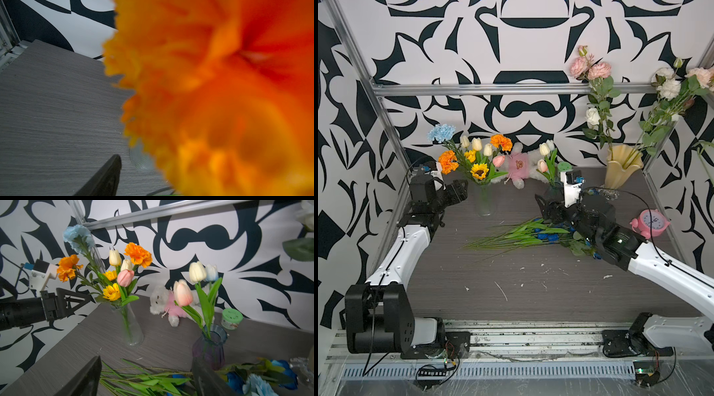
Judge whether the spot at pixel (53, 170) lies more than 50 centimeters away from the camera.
No.
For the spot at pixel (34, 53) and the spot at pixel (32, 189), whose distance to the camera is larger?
The spot at pixel (34, 53).
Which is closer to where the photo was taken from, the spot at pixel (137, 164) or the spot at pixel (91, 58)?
The spot at pixel (137, 164).
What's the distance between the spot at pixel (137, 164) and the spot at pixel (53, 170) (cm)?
16.2 centimeters.
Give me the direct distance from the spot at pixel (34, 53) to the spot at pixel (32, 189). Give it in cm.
31.9 centimeters.
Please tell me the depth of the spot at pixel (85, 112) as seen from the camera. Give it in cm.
30.9 centimeters.
